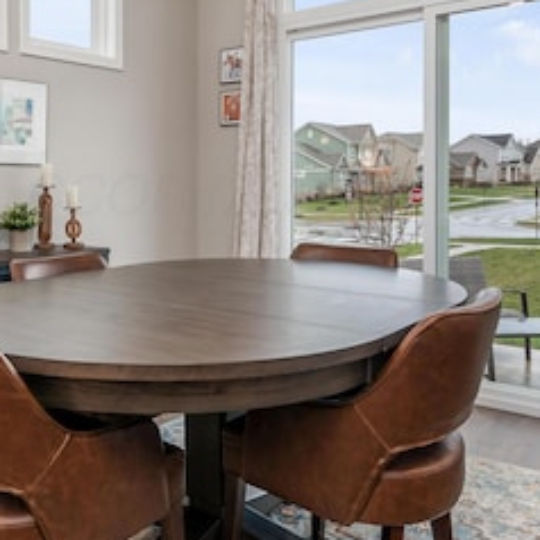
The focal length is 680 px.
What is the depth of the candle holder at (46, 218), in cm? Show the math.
Edges: (45, 184), (44, 251)
Real size ≈ 33.6 cm
Apparent size = sqrt((45 - 44)^2 + (251 - 184)^2) = 67 px
Distance = focal length * real size / apparent size = 680 * 33.6 / 67 = 341.0 cm
